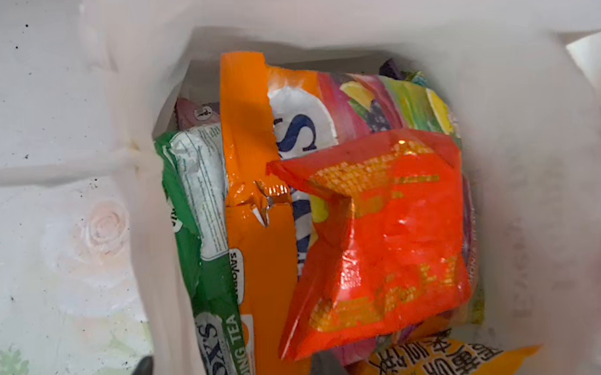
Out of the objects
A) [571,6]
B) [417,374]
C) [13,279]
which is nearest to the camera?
[571,6]

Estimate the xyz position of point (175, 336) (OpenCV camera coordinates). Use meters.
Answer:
(-0.027, 0.029, 0.095)

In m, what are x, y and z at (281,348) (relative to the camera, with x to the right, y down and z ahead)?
(-0.009, 0.056, 0.176)

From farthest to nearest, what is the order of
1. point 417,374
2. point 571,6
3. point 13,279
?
point 13,279 → point 417,374 → point 571,6

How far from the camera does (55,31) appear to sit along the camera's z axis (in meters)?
0.32

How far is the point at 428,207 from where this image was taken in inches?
7.39

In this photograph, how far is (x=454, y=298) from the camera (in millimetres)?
203

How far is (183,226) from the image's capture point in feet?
0.58

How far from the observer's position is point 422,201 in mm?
185

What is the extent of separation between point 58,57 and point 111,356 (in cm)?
22.0

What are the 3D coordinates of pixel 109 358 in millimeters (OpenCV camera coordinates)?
(-143, 117, 326)

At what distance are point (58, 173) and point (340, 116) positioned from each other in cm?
24.1

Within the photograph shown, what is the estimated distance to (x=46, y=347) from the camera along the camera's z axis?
0.31 m

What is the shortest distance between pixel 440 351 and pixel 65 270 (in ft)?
0.84

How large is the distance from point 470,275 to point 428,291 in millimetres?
38

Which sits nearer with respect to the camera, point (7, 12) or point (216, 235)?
point (216, 235)

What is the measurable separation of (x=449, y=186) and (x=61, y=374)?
0.964 feet

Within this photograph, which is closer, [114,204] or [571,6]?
[571,6]

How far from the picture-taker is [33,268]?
313mm

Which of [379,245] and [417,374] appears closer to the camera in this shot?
[379,245]

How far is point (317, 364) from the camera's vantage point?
9.6 cm

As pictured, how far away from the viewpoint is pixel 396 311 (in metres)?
0.18

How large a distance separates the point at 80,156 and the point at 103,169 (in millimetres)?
21
